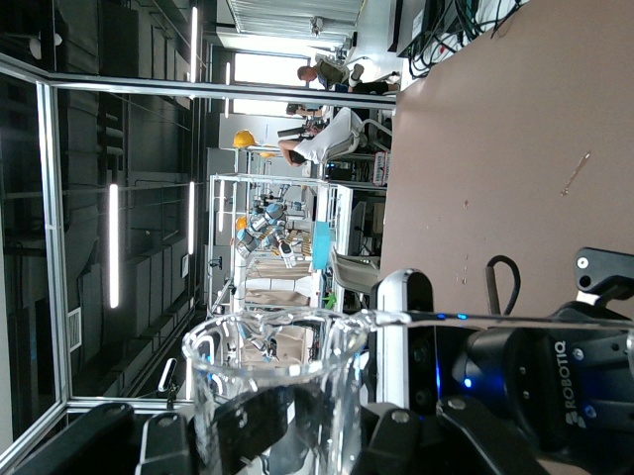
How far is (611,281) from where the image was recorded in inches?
7.88

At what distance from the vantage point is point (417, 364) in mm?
225

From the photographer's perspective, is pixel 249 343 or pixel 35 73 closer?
pixel 249 343

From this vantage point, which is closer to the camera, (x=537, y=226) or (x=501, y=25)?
(x=537, y=226)

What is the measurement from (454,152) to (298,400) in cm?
80.9

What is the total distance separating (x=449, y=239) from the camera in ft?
2.67

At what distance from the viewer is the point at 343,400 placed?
0.10 m

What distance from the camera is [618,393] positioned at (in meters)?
0.18

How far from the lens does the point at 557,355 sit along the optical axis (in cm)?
22.0

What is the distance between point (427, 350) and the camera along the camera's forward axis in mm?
231

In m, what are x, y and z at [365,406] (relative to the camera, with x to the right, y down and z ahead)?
(0.014, 0.052, 0.119)

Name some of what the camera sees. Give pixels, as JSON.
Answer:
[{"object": "clear glass beaker", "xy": [272, 382]}]

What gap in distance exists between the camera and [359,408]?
4.29 inches

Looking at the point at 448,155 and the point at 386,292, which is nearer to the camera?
the point at 386,292

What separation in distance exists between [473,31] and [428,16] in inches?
8.30

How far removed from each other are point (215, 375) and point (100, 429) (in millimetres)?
31

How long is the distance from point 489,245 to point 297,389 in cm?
62.9

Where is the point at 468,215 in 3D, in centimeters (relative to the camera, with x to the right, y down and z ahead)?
(28.6, -4.6, 73.6)
